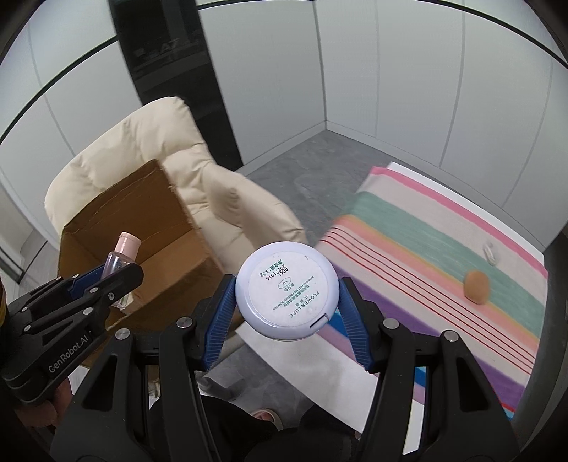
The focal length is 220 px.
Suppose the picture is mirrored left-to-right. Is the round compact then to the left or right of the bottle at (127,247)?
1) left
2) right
1
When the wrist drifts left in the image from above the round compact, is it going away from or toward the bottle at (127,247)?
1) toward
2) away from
1
